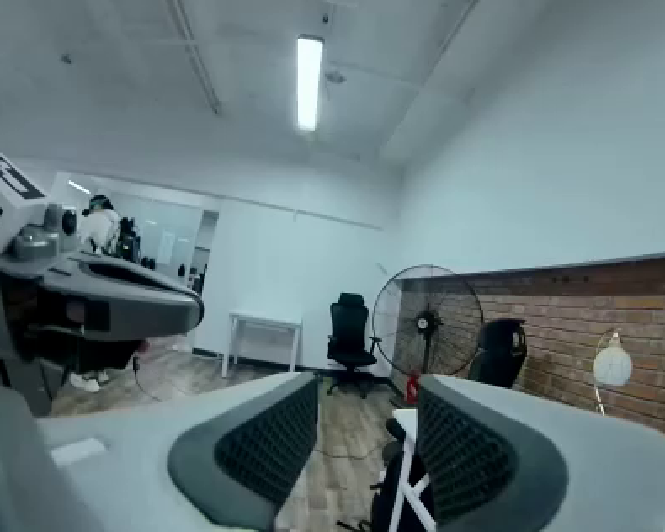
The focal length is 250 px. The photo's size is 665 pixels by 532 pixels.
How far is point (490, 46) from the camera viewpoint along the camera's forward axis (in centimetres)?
128.6

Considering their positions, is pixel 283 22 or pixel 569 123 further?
pixel 283 22

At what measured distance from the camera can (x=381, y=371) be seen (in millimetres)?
3297

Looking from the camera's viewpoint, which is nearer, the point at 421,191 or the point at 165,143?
the point at 421,191

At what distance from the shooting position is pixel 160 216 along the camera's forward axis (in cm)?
345.4

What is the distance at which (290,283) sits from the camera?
3.33 metres

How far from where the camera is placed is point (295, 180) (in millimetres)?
3427

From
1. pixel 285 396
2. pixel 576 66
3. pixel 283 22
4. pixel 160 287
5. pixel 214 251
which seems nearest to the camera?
pixel 285 396

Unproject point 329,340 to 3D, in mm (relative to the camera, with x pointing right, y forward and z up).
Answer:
(-50, 2977, -880)

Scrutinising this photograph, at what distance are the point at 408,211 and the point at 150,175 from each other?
368.3 centimetres

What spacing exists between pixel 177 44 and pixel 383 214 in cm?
317.9

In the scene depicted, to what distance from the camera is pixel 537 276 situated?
116.8 cm

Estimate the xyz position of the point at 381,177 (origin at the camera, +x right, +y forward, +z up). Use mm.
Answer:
(683, 3503, 1274)

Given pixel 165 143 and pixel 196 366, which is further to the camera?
pixel 165 143

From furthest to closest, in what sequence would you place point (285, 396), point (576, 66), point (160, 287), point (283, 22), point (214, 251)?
1. point (214, 251)
2. point (283, 22)
3. point (576, 66)
4. point (160, 287)
5. point (285, 396)

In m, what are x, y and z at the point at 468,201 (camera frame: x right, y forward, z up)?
(1.044, 1.762, 0.501)

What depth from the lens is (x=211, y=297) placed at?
325.2 cm

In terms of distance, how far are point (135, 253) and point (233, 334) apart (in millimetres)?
1868

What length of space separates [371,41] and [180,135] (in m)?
3.07

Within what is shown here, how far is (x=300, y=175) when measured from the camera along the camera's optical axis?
343.6 centimetres

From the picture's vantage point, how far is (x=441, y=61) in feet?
5.21

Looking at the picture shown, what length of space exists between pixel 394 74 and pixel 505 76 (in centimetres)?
101.3

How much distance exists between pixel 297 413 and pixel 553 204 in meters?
1.44
